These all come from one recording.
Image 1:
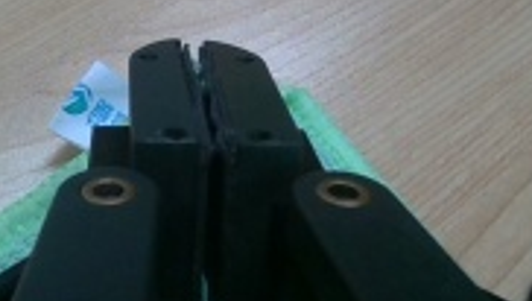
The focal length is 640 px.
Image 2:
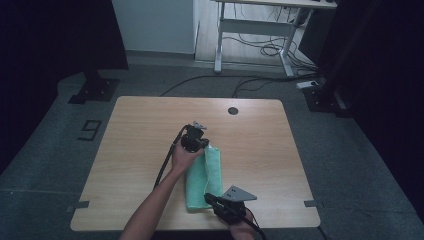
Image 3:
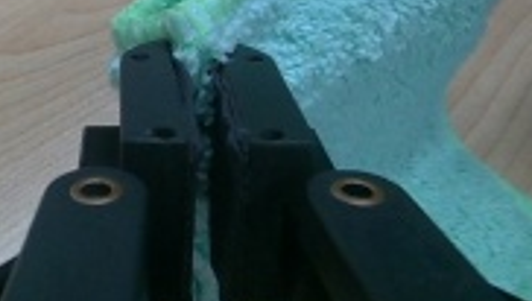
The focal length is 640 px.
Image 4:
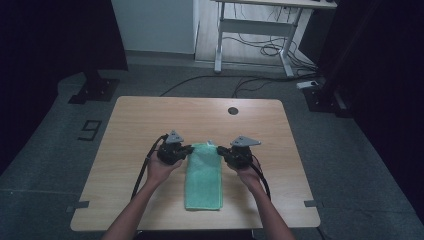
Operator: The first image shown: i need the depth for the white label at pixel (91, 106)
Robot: 144 millimetres from the camera.
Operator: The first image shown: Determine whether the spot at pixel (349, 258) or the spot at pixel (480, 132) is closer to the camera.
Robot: Pretty sure it's the spot at pixel (349, 258).
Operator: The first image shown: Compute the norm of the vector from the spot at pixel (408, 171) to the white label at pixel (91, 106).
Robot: About 89 millimetres, straight-line.
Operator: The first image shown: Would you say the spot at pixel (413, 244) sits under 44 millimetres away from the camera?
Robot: No.
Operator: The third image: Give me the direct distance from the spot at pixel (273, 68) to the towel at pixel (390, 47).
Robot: Close to 37 millimetres.
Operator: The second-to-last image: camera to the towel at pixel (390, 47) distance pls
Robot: About 126 millimetres.
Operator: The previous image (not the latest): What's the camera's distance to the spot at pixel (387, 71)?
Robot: 130 millimetres.
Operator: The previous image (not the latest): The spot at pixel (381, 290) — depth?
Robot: I'd estimate 62 millimetres.
